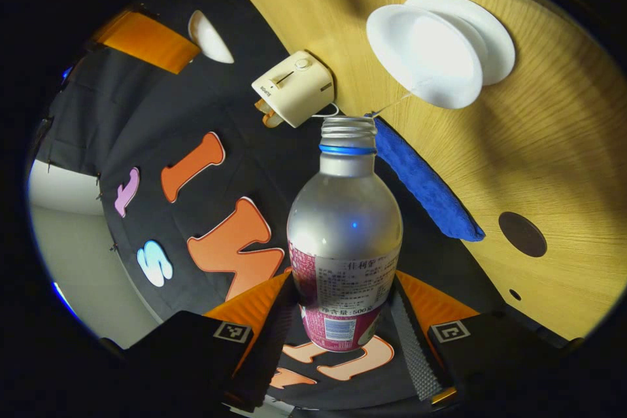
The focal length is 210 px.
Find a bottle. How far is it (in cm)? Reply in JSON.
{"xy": [346, 219], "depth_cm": 8.4}
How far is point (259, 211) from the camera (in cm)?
53.6
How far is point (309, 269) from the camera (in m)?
0.09
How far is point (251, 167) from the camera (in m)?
0.60
